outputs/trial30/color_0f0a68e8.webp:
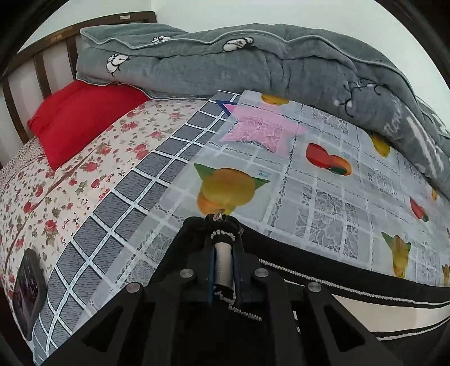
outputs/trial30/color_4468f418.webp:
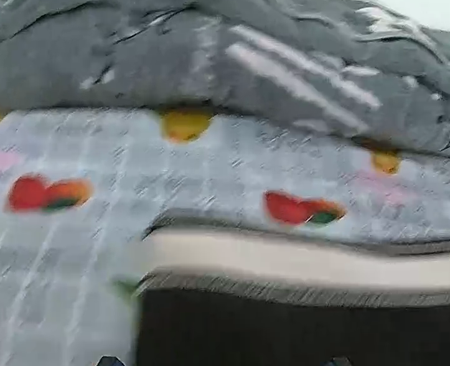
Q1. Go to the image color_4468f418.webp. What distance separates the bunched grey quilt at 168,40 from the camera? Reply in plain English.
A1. Depth: 397 millimeters.

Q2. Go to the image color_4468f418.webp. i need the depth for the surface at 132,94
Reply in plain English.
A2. About 419 millimeters.

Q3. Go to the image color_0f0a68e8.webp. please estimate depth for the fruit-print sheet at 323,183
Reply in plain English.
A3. I'd say 189 millimeters.

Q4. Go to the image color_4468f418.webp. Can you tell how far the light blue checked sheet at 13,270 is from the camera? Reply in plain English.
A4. I'd say 247 millimeters.

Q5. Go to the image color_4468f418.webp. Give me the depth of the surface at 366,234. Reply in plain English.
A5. Looks like 343 millimeters.

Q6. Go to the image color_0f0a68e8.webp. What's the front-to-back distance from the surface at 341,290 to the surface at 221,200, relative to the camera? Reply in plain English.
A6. Around 65 millimeters deeper.

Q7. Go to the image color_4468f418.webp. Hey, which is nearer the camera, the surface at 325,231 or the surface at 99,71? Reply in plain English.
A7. Closer: the surface at 325,231

